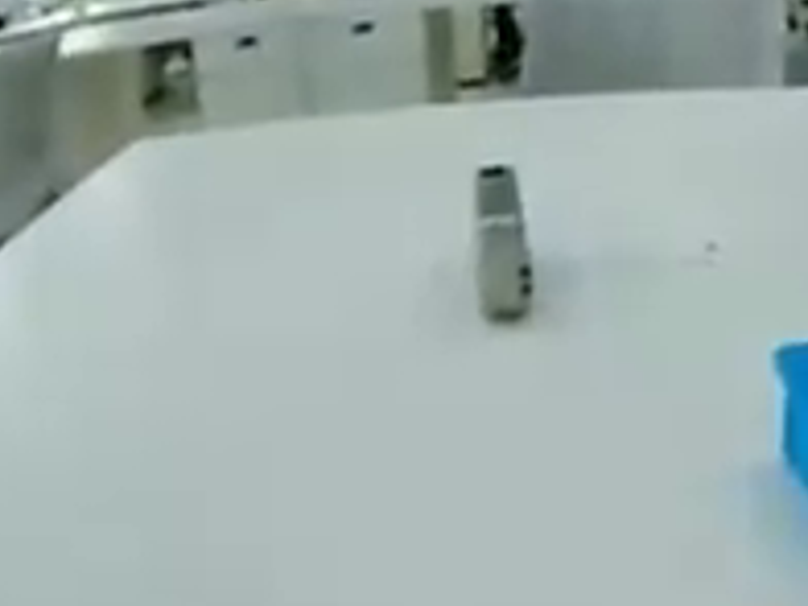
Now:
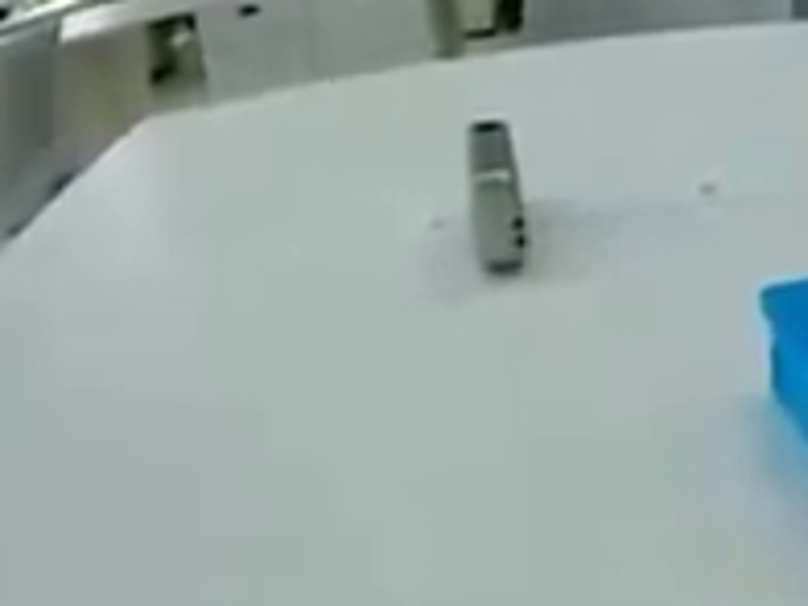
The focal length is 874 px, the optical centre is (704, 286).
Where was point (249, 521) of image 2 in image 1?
[242, 552]
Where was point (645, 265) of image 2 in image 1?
[649, 320]
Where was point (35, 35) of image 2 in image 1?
[31, 47]
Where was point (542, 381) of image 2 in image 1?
[546, 429]
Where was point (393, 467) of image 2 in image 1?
[393, 507]
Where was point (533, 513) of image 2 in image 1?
[538, 561]
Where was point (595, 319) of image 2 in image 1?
[600, 370]
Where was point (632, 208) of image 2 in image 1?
[636, 262]
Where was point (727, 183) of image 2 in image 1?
[731, 243]
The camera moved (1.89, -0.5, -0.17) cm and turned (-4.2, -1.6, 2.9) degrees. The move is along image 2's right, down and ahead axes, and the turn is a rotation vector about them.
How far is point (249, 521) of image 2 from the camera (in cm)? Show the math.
In image 1: (242, 552)
Lens distortion: too large to triangulate
Depth by eye ~ 35.1 cm
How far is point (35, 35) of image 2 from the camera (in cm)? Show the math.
In image 1: (31, 47)
Lens distortion: too large to triangulate
Depth by eye ~ 134.2 cm
